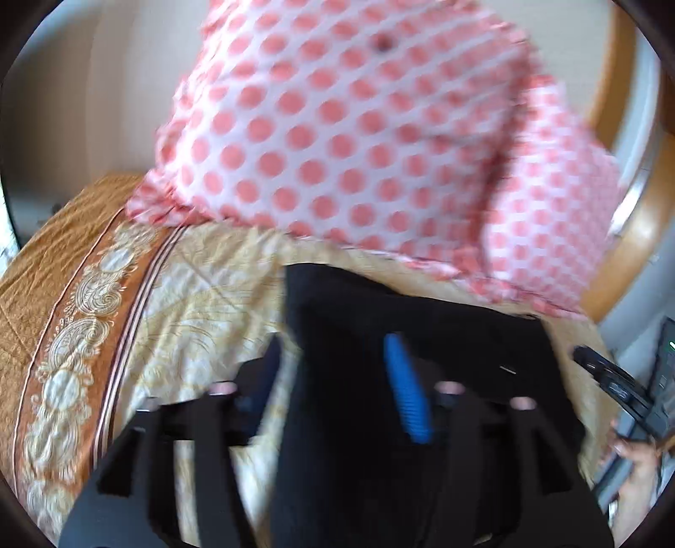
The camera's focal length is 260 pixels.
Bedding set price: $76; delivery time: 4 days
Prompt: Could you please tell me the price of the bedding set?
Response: The bedding set costs $76.

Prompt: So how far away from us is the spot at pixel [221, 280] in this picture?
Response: 8.9 in

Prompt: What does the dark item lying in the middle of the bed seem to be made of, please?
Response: Soft black fabric

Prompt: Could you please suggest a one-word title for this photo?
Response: Laundry

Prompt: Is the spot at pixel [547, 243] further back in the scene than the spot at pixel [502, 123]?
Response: yes

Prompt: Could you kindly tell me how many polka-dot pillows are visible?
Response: Two pillows

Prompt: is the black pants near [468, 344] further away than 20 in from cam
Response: no

